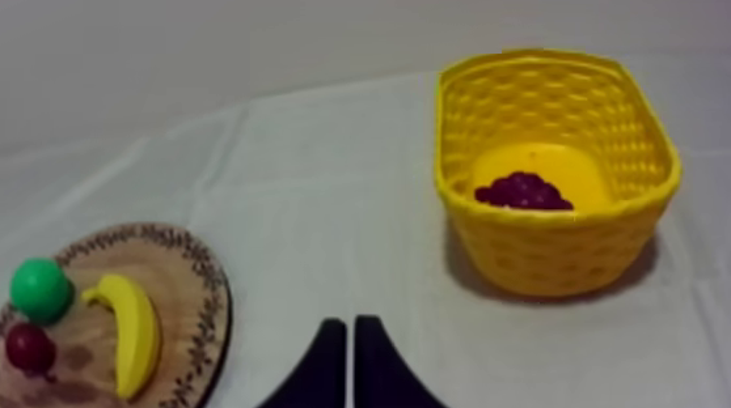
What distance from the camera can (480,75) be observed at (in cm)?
45.8

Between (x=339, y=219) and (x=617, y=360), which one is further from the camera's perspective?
(x=339, y=219)

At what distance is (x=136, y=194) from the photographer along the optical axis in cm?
57.0

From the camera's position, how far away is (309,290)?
1.371 ft

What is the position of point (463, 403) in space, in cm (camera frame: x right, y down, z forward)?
(6.6, 13.5, 32.2)

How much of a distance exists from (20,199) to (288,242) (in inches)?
18.62

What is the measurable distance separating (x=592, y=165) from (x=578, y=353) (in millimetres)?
210

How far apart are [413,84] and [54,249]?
19.39 inches

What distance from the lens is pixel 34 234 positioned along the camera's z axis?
21.89 inches

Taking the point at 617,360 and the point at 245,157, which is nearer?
the point at 617,360

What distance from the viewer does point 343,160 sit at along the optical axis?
542 mm

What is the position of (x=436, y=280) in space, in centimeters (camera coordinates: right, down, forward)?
(5.7, 6.1, 40.3)

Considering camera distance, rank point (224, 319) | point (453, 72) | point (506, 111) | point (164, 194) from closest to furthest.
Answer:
point (224, 319)
point (453, 72)
point (506, 111)
point (164, 194)

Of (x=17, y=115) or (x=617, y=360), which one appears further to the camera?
(x=17, y=115)

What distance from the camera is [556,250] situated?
0.312 m

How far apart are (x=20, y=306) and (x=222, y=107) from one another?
387 millimetres

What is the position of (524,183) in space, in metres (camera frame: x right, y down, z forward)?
(0.127, -0.017, 0.393)

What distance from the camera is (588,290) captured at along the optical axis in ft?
1.209

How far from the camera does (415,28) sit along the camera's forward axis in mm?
627

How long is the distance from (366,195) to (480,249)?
17.3 centimetres

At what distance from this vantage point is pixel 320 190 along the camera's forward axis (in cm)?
51.2

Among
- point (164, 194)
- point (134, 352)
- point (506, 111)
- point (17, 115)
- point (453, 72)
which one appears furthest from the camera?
point (17, 115)

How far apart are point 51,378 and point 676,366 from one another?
522mm
